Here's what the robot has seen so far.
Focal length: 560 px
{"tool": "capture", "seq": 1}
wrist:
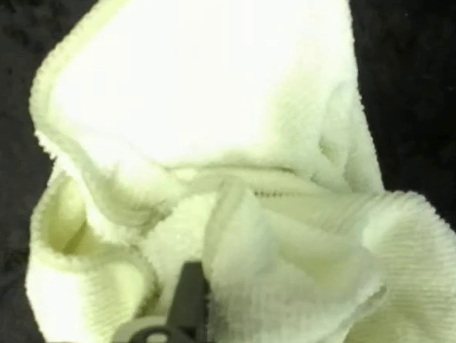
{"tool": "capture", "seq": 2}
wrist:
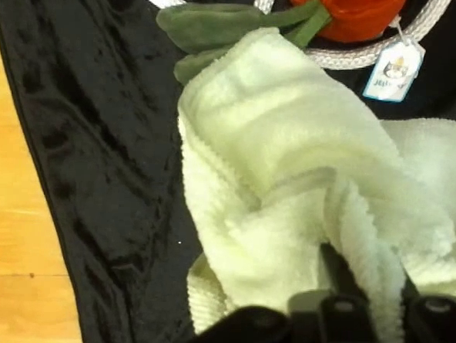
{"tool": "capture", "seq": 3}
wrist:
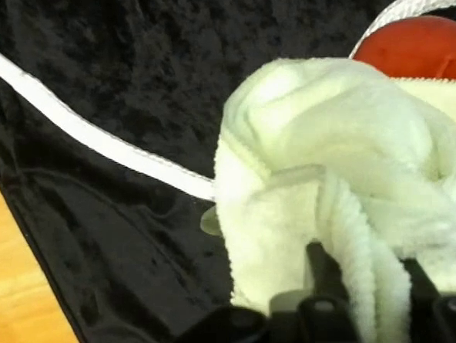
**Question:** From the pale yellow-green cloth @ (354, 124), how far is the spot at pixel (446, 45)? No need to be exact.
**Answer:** Estimated: 4 inches.

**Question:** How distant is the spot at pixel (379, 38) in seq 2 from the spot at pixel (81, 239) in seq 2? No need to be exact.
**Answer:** Approximately 12 inches.

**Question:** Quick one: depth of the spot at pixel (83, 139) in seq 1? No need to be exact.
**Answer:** It's 6 inches away.

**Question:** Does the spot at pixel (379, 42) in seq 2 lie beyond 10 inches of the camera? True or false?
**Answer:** true

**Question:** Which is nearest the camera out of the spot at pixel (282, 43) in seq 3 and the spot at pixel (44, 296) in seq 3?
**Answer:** The spot at pixel (282, 43) in seq 3 is nearer.

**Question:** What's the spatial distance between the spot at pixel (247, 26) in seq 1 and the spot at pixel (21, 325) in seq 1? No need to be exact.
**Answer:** Just about 6 inches.

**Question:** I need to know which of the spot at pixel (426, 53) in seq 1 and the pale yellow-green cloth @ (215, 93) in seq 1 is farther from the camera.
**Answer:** It would be the spot at pixel (426, 53) in seq 1.

